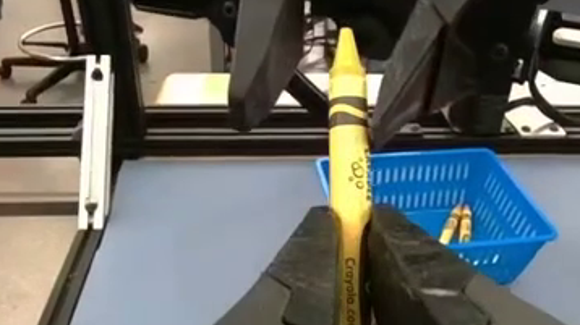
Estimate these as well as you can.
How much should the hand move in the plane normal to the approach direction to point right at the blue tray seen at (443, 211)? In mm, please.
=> Right: 112 mm, then down: 156 mm
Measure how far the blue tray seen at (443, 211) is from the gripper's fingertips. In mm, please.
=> Roughly 372 mm
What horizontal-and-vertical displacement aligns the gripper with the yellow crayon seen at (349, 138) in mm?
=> Left: 1 mm, then up: 19 mm
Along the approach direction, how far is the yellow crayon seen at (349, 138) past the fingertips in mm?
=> Roughly 8 mm
